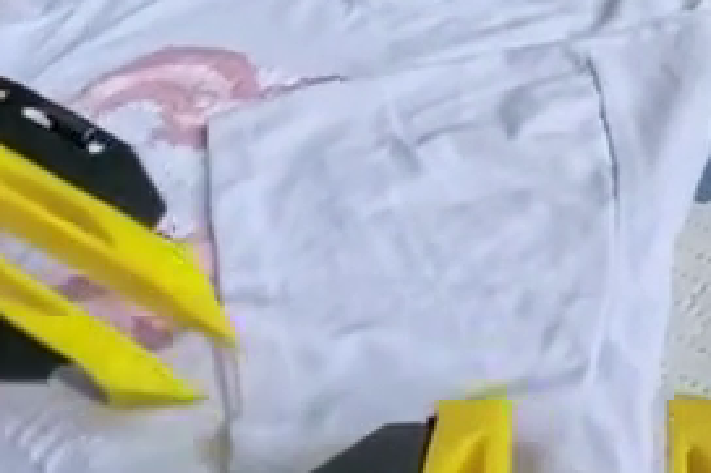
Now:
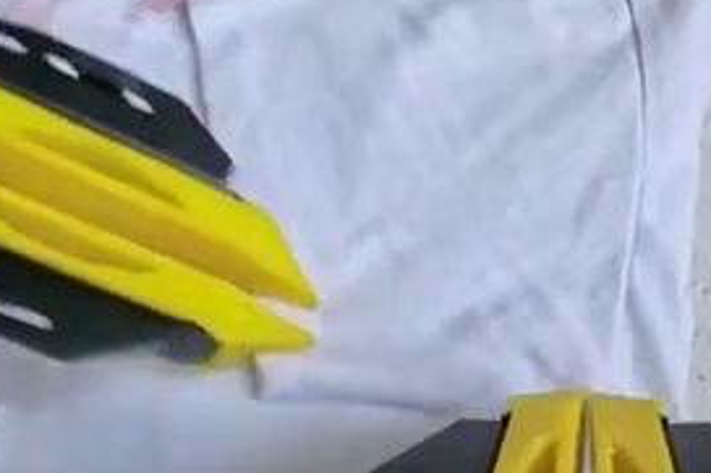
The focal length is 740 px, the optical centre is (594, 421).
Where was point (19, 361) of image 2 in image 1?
[24, 459]
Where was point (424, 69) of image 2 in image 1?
[414, 197]
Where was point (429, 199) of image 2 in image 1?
[409, 324]
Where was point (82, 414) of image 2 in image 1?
out of view
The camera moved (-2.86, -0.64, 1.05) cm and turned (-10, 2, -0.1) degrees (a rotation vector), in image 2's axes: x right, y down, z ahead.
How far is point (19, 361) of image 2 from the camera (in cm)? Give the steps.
Same point in image 1: (24, 459)
Lens distortion: too large to triangulate
Depth ≈ 30.9 cm
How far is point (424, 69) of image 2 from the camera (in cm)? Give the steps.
Same point in image 1: (414, 197)
Lens distortion: too large to triangulate
Depth ≈ 38.6 cm
